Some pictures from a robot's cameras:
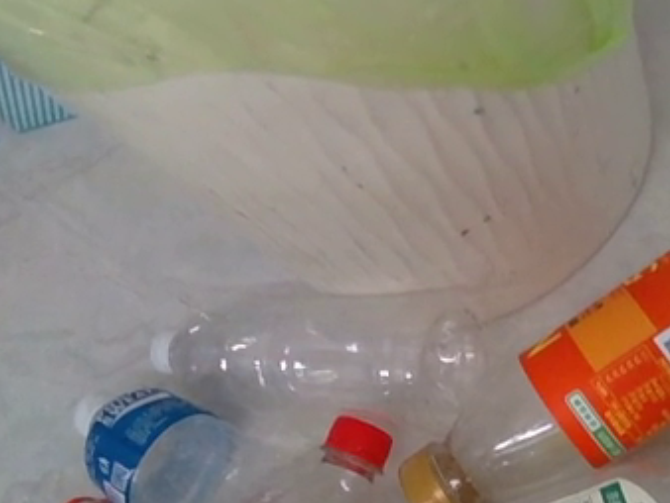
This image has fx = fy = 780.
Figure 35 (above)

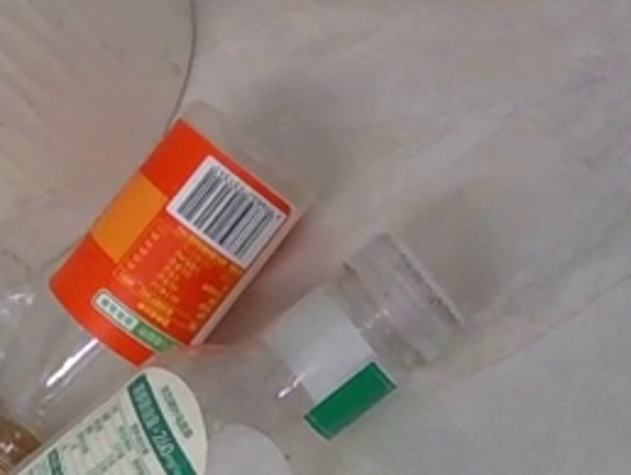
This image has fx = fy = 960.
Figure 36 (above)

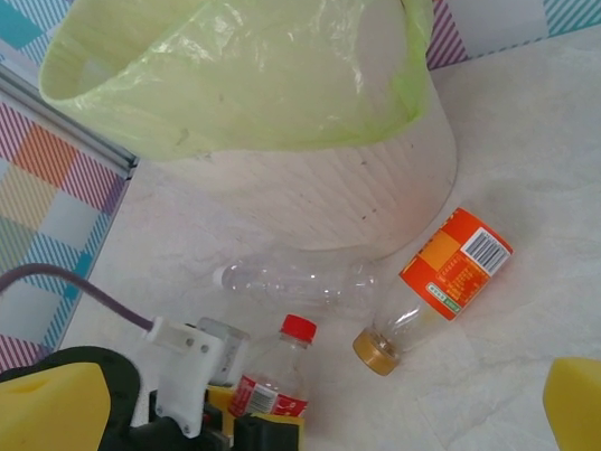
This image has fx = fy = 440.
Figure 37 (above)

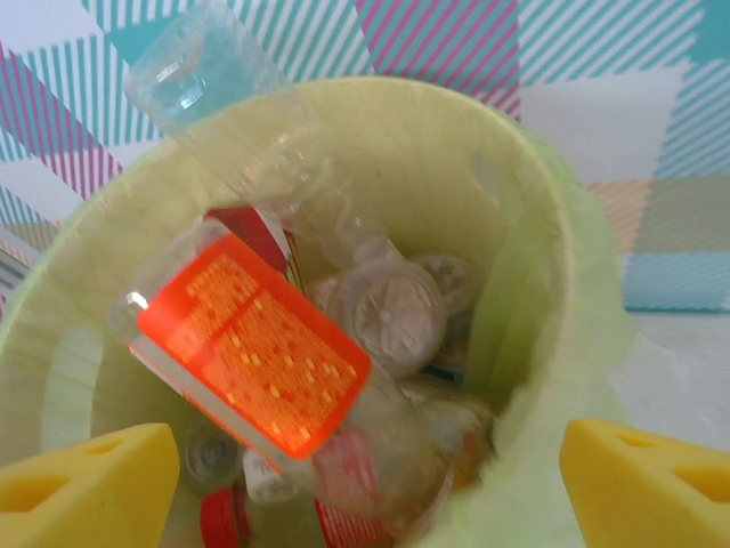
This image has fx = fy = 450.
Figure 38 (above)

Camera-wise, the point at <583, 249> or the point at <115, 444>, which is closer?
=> It looks like the point at <115, 444> is nearer.
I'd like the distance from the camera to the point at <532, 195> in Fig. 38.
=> Roughly 182 mm from the viewpoint.
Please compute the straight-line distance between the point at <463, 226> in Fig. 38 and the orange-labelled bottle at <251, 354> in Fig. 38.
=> Estimated: 186 mm.
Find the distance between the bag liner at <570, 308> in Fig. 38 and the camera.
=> It's 140 mm away.
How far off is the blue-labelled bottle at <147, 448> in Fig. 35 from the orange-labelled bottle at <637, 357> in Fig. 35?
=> Estimated: 241 mm.
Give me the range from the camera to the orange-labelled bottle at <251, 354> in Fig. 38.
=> The camera is 152 mm from the orange-labelled bottle at <251, 354> in Fig. 38.
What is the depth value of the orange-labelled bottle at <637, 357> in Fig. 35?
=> Its depth is about 285 mm.
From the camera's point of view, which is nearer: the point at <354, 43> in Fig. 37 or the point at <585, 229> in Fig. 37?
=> Going with the point at <354, 43> in Fig. 37.
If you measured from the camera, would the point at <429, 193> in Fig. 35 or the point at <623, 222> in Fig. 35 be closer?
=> The closer one is the point at <429, 193> in Fig. 35.
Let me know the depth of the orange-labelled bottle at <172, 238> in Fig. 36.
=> Depth: 330 mm.
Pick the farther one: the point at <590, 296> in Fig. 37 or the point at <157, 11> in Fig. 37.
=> Looks like the point at <157, 11> in Fig. 37.
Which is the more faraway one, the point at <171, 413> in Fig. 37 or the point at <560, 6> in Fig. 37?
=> the point at <560, 6> in Fig. 37
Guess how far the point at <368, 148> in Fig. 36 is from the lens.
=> 379 mm, roughly.
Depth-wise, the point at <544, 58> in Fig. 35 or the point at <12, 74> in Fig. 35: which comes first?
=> Looks like the point at <544, 58> in Fig. 35.
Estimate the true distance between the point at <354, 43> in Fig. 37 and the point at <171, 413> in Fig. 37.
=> Around 269 mm.
